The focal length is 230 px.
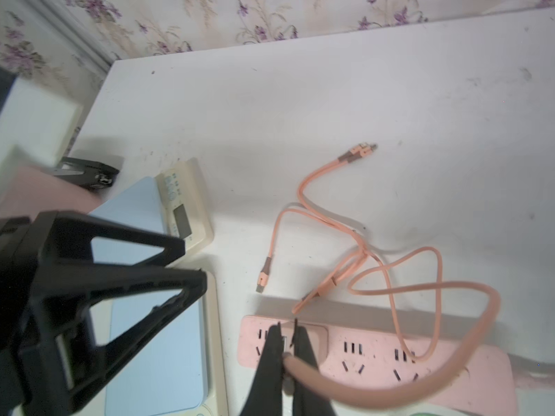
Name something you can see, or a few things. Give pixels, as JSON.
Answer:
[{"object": "orange cable", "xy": [348, 391]}]

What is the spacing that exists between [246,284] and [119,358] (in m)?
0.171

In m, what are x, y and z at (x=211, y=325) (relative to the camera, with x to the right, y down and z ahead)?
(-0.073, 0.123, 0.268)

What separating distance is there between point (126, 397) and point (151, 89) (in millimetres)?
476

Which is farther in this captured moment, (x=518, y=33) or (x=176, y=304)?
(x=518, y=33)

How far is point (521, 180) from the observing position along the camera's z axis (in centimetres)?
22.8

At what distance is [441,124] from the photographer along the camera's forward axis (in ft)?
0.894

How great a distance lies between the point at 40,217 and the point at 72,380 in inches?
2.96

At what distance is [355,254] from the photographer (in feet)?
0.847

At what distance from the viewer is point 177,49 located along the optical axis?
510mm

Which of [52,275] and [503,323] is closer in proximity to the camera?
[52,275]

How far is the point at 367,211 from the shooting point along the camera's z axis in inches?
10.56

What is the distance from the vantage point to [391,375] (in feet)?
0.642

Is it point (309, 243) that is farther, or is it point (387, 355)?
point (309, 243)

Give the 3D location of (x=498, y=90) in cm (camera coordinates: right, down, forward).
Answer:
(26.2, -13.0, 26.4)

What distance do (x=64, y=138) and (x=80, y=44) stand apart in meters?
0.621

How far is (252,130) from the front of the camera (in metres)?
0.360

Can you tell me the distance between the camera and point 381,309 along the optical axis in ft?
0.766
